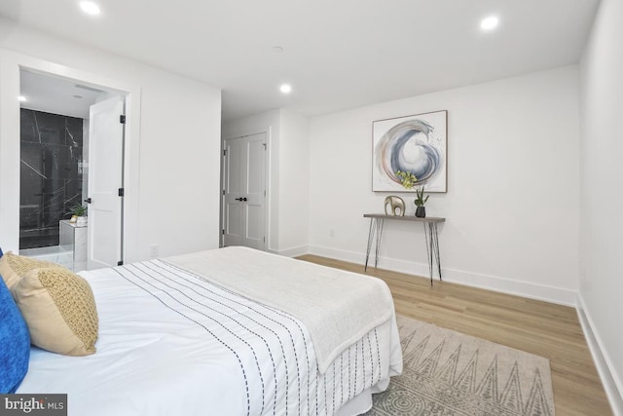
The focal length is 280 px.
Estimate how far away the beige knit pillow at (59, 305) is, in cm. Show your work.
Endpoints: (59, 266), (59, 354)
Real span ≈ 26.4 cm
Apparent span = 354 - 266 = 88 px
Distance from the camera = focal length · real span / apparent span = 280 · 26.4 / 88 = 84.0 cm
